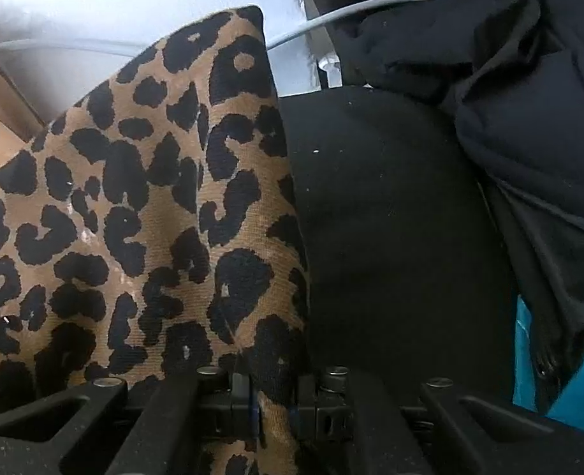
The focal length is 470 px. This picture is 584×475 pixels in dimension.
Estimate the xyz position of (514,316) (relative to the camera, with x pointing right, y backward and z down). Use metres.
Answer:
(0.115, -0.220, 0.041)

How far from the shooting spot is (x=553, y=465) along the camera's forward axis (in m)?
0.057

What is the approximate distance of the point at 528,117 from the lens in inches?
9.71

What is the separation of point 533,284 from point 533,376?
1.93 inches

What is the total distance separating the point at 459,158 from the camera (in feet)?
0.901

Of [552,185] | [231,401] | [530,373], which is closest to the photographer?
[231,401]

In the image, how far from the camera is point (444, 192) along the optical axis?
26.2cm

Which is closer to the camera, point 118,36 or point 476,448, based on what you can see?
point 476,448

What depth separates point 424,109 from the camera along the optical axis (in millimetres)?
287

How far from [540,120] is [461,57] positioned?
0.063 m

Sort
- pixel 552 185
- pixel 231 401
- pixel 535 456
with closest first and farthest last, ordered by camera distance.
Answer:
1. pixel 535 456
2. pixel 231 401
3. pixel 552 185

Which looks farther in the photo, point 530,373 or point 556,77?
point 556,77

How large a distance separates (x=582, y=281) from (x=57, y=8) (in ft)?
1.104

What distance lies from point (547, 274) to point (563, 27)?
0.575ft

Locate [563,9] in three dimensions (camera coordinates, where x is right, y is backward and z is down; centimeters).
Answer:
(19.5, -26.3, -16.0)

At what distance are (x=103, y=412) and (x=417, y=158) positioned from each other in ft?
0.784

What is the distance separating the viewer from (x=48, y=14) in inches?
9.27

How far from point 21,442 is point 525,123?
27.9cm

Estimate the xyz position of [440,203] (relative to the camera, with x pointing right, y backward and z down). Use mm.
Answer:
(85, -258, -19)

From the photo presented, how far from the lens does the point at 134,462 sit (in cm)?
6.0

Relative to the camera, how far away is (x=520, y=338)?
0.691 ft

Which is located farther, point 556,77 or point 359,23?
point 359,23

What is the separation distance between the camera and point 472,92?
0.871 feet
